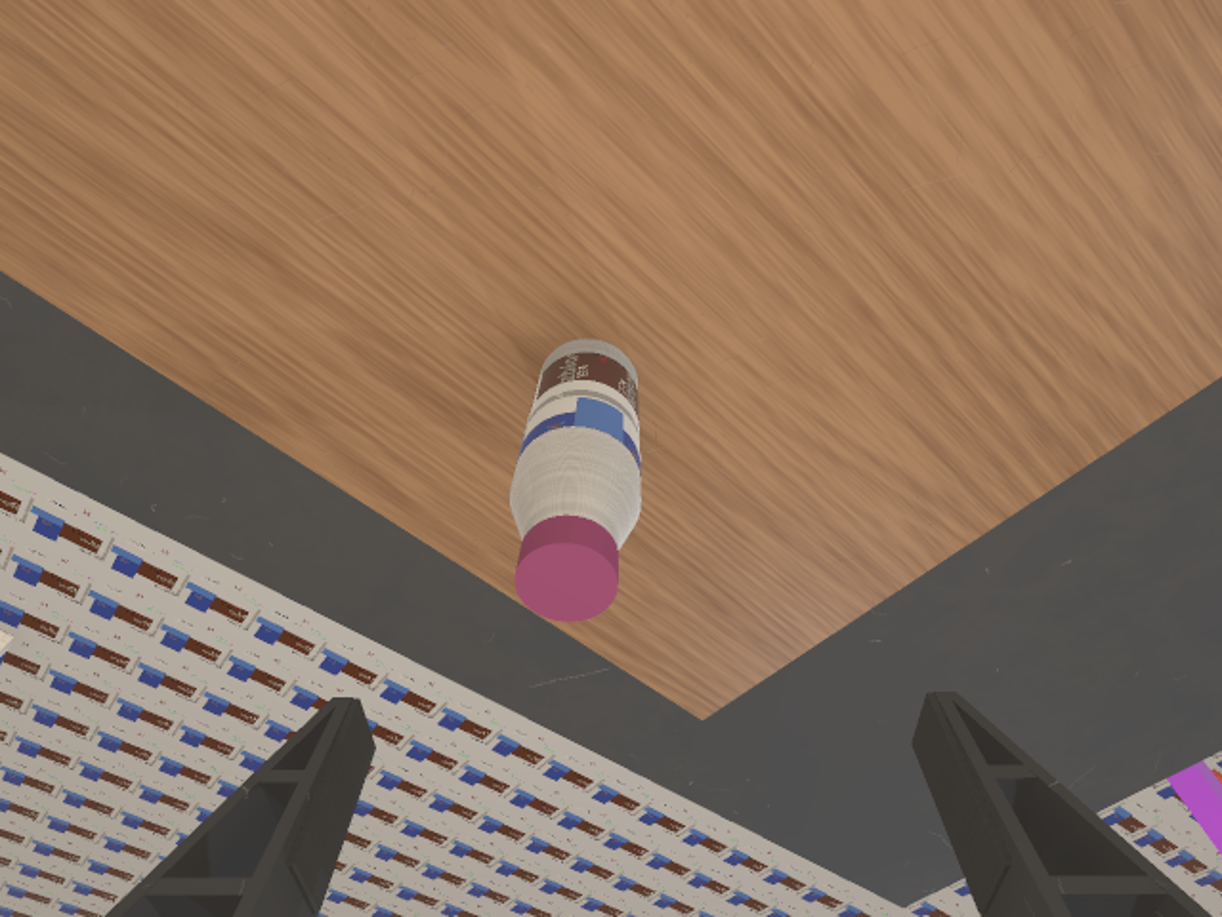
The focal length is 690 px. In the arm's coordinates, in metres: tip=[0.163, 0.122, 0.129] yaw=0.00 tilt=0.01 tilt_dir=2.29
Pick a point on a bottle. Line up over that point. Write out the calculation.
Bottle: at (577, 480)
Going straight down, the gripper lands at: (632, 319)
Error right in the picture: about -0.017 m
Error up in the picture: about -0.012 m
Picture right, in the arm's axes = (cos(yaw), sin(yaw)) = (cos(0.00), sin(0.00)) = (1.000, 0.000)
Picture up, in the arm's axes = (-sin(yaw), cos(yaw)) = (0.000, 1.000)
Move = error right * picture right + error up * picture up = -0.017 * (1.000, 0.000) + (-0.012) * (0.000, 1.000) = (-0.017, -0.012) m
Target = tip + move = (0.163, 0.122) + (-0.017, -0.012) = (0.146, 0.110) m
Distance to move = sqrt((-0.017)^2 + (-0.012)^2) = 0.021 m
Lined up already (within 0.02 m)? 0.021 >= 0.02, so no
